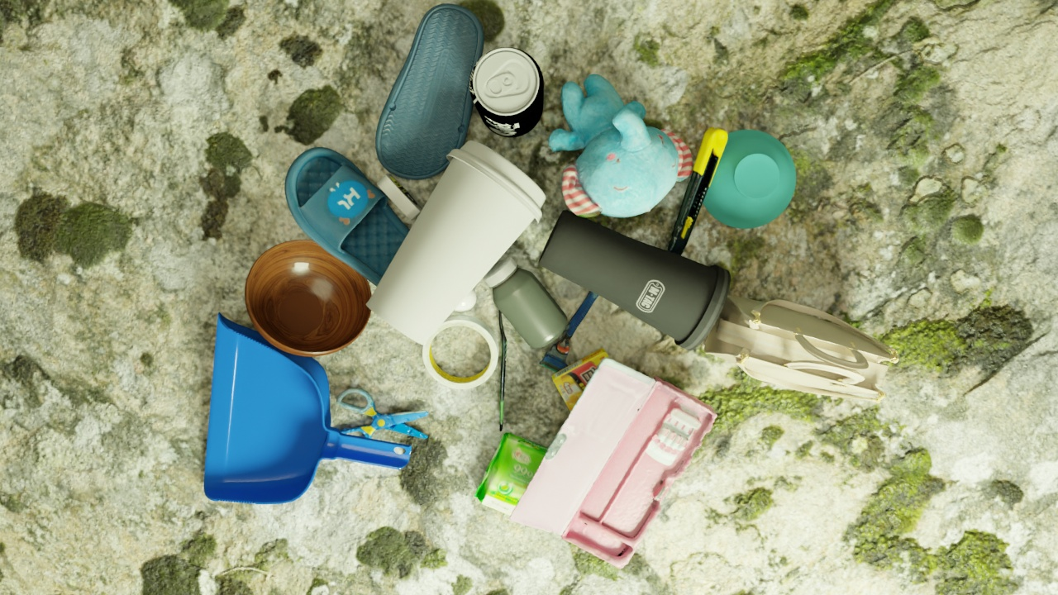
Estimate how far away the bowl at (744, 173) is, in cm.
91.6
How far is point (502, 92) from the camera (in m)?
0.825
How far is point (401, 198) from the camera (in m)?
0.911
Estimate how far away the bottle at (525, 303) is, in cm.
91.9
